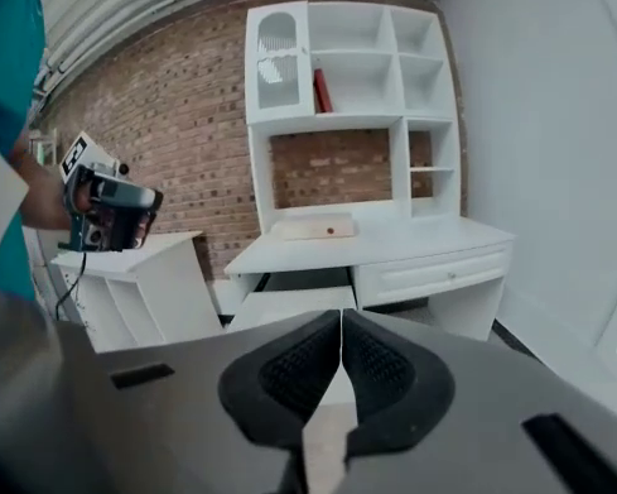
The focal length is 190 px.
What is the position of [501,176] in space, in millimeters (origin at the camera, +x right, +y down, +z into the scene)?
(1039, -355, 671)

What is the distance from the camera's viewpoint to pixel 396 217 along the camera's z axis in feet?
3.026

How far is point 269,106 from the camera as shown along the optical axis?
2.402 ft

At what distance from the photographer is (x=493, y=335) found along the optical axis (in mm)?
833

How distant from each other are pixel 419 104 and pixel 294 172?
85.8 centimetres

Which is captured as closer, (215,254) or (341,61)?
(341,61)

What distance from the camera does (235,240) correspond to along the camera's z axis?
50.43 inches

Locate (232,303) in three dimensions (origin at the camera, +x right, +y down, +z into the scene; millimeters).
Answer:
(-588, 443, 1470)

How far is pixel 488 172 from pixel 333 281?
110.1 cm

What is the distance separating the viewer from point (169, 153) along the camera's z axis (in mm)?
1115

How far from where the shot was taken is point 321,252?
62.8 centimetres

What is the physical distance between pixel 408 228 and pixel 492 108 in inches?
35.13

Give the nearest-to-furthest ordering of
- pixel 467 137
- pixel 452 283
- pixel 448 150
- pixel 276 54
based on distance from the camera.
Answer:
pixel 452 283 → pixel 276 54 → pixel 448 150 → pixel 467 137

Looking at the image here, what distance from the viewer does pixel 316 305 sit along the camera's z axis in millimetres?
558

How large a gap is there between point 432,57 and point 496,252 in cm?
96.9

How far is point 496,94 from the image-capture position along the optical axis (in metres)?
0.510

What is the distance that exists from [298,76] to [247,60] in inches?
10.50

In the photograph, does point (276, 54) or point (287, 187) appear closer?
point (276, 54)

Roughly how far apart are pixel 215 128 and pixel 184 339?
1294 mm

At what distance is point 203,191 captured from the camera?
118.4 cm

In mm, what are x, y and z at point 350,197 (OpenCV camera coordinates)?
(250, -298, 1113)

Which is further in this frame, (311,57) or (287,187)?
(287,187)

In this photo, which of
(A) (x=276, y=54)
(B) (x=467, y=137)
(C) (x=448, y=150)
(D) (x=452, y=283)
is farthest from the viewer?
(B) (x=467, y=137)
